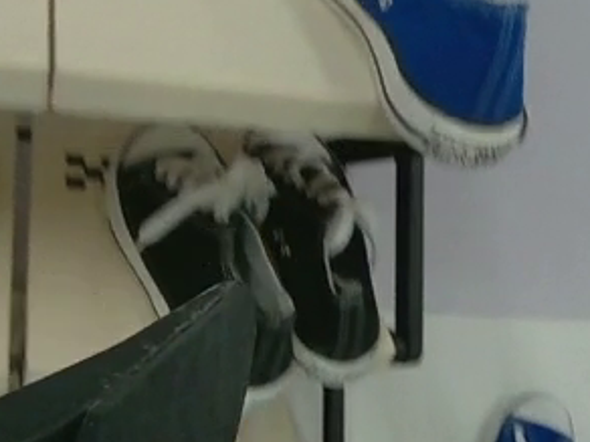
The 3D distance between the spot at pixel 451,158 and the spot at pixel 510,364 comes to 58.8 centimeters.
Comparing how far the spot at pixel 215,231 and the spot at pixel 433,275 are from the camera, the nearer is the spot at pixel 215,231.
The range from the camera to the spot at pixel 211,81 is 36.5 centimeters.
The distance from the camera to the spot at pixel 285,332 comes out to 43.9 centimeters.
